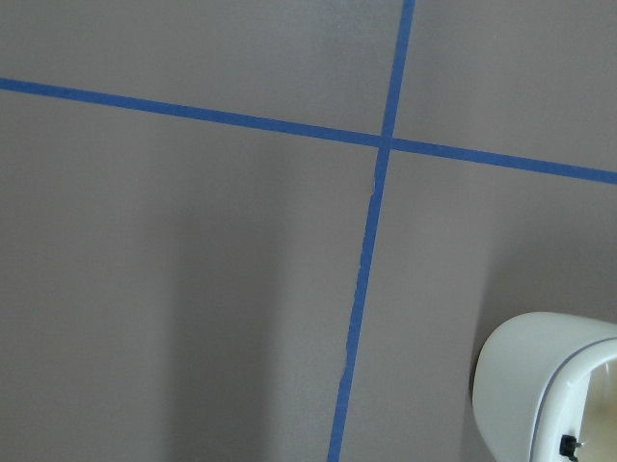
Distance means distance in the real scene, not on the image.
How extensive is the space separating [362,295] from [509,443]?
0.499 feet

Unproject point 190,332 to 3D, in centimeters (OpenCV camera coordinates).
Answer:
(-10.4, 9.0, 38.7)

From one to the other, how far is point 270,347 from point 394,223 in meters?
0.152

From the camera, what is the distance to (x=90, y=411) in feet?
1.275

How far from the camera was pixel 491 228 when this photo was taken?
1.251 ft

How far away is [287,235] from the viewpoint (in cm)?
38.6

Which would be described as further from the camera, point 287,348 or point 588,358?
point 287,348

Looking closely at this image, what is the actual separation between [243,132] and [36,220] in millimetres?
199

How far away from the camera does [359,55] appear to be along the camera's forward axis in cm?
38.6

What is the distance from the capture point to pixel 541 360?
274 mm

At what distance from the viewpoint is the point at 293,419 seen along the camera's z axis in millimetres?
384

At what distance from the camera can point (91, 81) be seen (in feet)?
1.287

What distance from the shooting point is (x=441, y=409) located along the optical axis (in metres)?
0.381

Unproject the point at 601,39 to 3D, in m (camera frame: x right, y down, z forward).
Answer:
(0.250, -0.163, 0.380)

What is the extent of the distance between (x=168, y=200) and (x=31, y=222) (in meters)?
0.123

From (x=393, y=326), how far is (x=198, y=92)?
0.265m

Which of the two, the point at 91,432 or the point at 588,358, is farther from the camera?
the point at 91,432

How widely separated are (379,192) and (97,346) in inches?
11.02

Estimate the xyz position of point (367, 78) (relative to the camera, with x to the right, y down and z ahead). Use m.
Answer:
(0.050, -0.131, 0.385)

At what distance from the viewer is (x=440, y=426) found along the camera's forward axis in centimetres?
38.1
